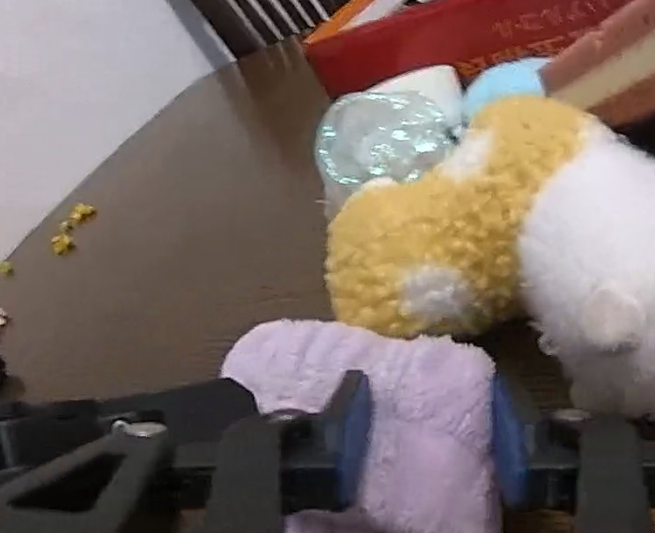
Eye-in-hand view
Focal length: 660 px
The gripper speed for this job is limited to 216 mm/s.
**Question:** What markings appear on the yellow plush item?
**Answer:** White patches.

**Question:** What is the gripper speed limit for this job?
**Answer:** The gripper speed limit for this job is 216 mm/s.

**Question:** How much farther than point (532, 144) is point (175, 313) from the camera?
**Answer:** 180 mm.

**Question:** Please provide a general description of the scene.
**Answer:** A gripper with blue pads is positioned around a soft lavender item on a dark table. Beyond it are fluffy yellow and white plush items, a shiny translucent object and a red box. A few small yellow pieces lie near the table's edge on the left.

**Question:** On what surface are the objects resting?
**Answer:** A dark brown tabletop.

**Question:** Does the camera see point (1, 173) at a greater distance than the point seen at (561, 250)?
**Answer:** Yes.

